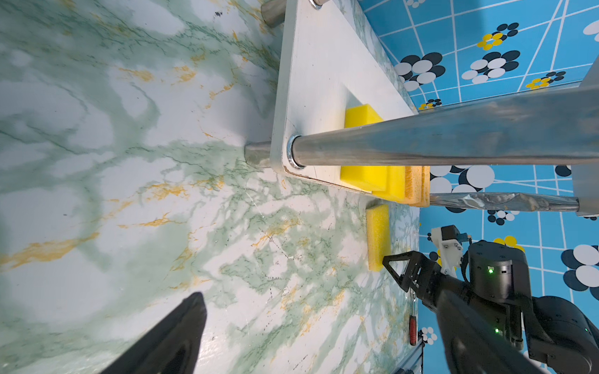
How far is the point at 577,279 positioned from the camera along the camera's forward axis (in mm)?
568

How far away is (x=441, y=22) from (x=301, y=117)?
53.5 centimetres

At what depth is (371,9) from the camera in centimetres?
50.6

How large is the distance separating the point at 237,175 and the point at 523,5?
665 millimetres

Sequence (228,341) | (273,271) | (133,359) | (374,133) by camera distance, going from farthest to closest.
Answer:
(273,271) → (228,341) → (374,133) → (133,359)

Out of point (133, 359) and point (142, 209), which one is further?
point (142, 209)

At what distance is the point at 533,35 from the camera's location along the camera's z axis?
19.38 inches

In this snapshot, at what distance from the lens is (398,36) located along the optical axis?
0.56m

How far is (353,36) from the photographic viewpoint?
0.970 feet

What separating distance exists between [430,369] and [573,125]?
0.91 metres

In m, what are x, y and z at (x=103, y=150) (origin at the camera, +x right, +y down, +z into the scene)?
(-0.128, -0.024, 0.168)

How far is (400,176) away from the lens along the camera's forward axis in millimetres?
354

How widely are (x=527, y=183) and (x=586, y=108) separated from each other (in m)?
0.80

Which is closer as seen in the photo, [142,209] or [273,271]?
[142,209]

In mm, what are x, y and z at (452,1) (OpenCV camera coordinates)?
(328, -374, 455)

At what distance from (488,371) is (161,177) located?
0.694 ft

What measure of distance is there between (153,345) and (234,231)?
170 millimetres

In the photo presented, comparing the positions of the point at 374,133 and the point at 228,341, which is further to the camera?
the point at 228,341

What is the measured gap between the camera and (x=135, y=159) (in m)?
0.18

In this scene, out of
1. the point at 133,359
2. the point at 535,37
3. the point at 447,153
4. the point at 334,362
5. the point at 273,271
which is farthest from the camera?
the point at 535,37

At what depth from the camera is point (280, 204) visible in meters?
0.29

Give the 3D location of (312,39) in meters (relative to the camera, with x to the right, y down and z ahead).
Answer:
(0.014, -0.140, 0.230)

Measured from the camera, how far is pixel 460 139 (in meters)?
0.13
